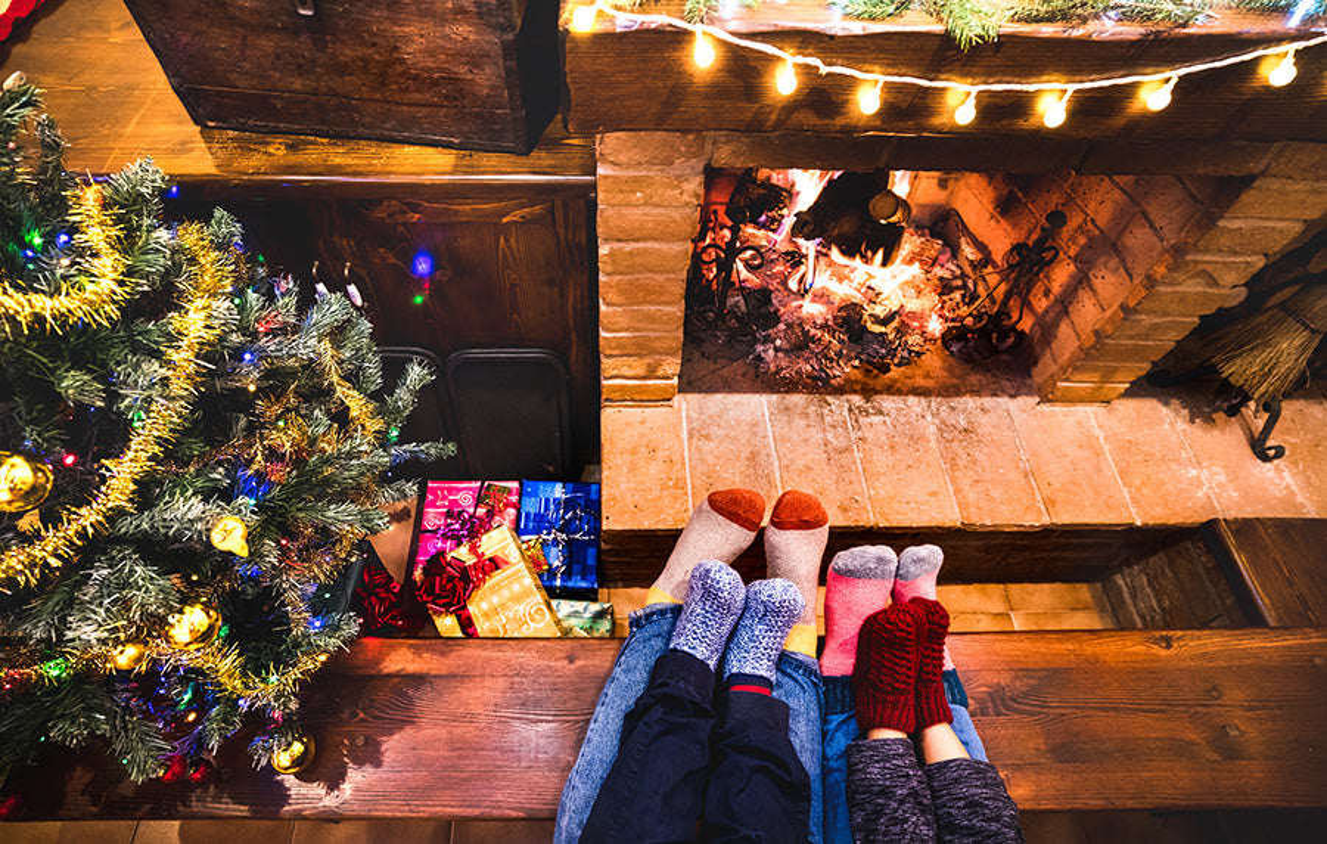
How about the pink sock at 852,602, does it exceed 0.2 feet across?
yes
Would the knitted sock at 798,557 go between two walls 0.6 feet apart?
yes
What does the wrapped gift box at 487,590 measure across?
0.6 feet
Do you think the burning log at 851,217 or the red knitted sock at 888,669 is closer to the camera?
the red knitted sock
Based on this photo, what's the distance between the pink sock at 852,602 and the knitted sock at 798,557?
0.3 feet
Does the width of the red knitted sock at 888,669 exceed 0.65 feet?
no
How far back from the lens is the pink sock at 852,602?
3.9 feet
